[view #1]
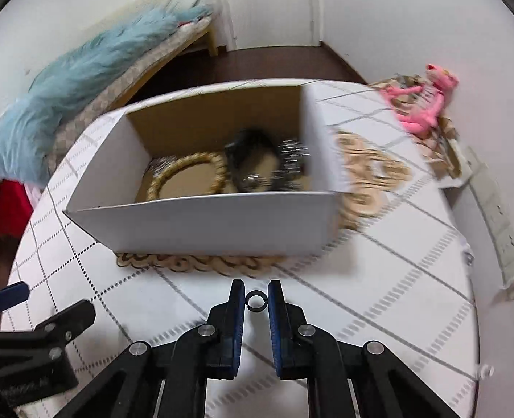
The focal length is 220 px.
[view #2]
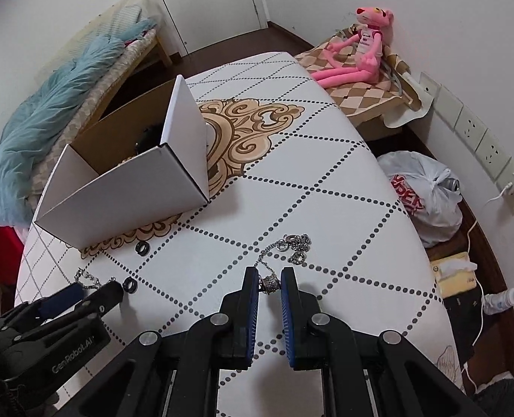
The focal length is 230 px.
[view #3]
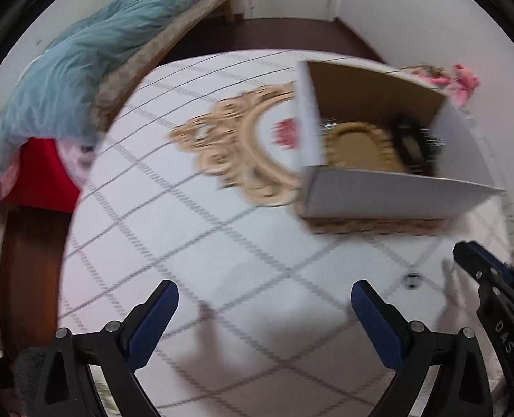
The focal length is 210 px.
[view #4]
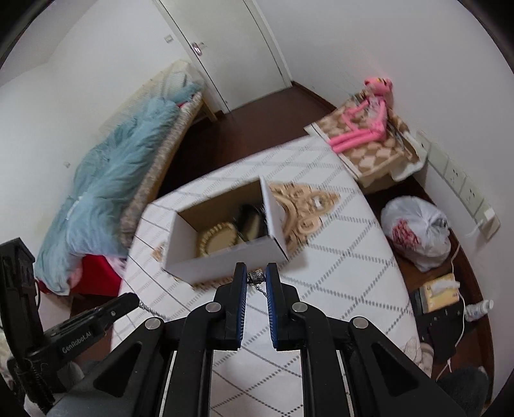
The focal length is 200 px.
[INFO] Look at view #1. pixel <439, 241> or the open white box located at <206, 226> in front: The open white box located at <206, 226>.
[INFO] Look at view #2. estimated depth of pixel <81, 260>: 7.9 inches.
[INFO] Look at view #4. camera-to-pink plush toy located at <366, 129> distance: 27.2 inches.
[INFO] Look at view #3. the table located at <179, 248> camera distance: 6.3 inches.
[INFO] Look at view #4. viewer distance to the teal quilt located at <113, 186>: 23.4 inches.
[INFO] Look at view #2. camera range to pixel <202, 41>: 72.9 inches.
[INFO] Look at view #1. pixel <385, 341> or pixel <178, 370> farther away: Pixel <385, 341>.
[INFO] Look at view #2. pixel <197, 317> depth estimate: 5.6 inches.
